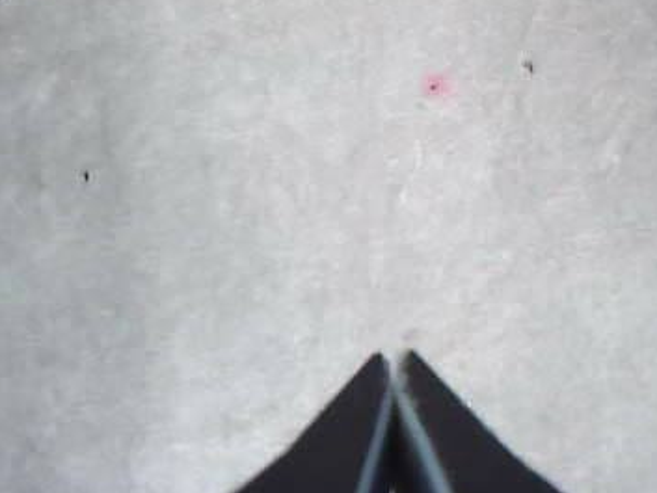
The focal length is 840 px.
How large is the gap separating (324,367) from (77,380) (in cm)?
11.4

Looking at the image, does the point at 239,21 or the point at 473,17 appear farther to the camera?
the point at 239,21

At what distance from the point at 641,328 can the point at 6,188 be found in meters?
0.284

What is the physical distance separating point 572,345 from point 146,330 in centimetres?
17.7

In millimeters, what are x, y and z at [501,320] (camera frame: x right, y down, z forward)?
(64, 28, 307)

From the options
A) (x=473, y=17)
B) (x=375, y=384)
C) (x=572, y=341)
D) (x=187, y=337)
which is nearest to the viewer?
(x=375, y=384)

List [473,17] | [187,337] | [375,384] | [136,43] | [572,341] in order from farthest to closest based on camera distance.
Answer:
1. [136,43]
2. [187,337]
3. [473,17]
4. [572,341]
5. [375,384]

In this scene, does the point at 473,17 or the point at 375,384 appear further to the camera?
the point at 473,17

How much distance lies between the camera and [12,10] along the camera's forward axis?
0.407 metres

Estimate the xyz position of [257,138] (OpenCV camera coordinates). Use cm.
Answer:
(-2.9, -4.5, 35.2)

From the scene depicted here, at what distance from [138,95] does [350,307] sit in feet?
0.450

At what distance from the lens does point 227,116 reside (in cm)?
35.8

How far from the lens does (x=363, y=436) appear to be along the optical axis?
101 mm

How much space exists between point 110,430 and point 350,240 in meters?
0.131

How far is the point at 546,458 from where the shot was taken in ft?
0.974

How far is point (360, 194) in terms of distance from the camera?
33.3 centimetres

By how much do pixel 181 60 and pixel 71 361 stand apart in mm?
139

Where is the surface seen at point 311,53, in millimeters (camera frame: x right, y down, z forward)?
(-7, -80, 346)

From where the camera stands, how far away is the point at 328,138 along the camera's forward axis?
0.340 meters

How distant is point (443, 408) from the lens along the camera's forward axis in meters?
0.109

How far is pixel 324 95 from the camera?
34.2cm

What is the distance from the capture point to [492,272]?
0.310 metres

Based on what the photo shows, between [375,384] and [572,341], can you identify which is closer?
[375,384]
